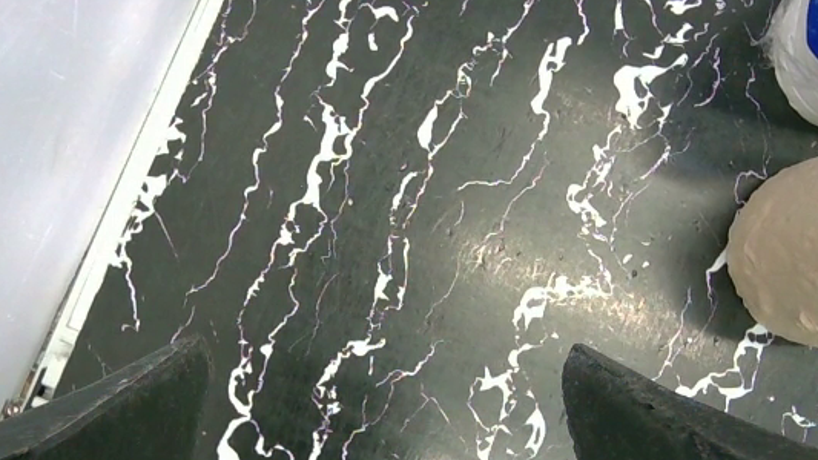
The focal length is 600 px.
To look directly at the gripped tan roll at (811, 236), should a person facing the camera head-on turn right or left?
left
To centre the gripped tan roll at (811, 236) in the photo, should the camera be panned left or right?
right
